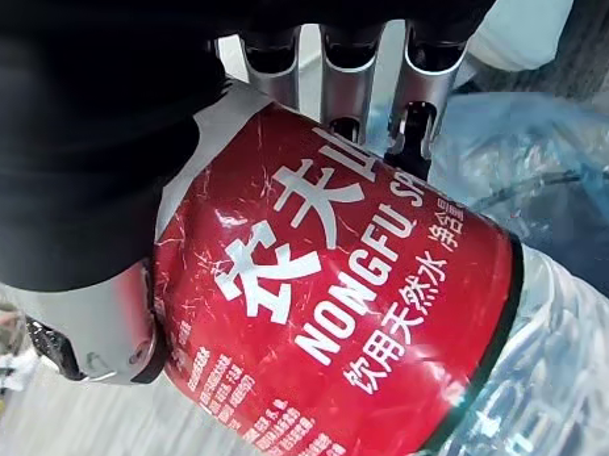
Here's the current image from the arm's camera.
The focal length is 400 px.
- Depth reading at the red label at (326,329)?
- 7.4 cm
- What's the distance between point (133,304) and the red label at (326,329)?
- 3.6 cm
- does the camera sit more than 4.6 cm from point (318,448)
- yes
- Tell me how far it is between point (284,318) and point (585,448).
- 6.1 cm
- Tell me how far into the scene point (133,304) sits, measured from the camera.
- 7.3 cm
- Please report the distance between the lens and point (470,352).
- 7.5 cm
